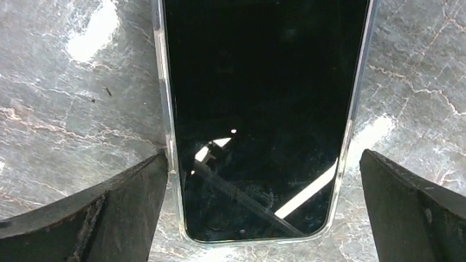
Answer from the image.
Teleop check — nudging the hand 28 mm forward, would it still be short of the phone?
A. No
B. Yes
A

